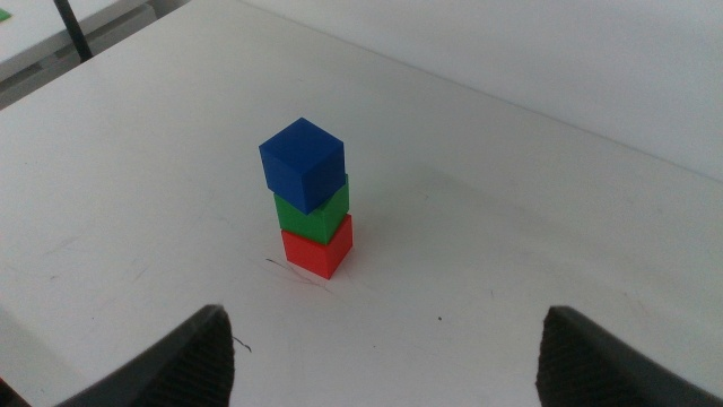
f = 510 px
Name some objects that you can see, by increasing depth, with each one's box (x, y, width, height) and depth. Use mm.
blue cube: [259, 118, 87, 97]; 402 mm
green cube: [275, 175, 74, 69]; 456 mm
red cube: [281, 215, 71, 64]; 493 mm

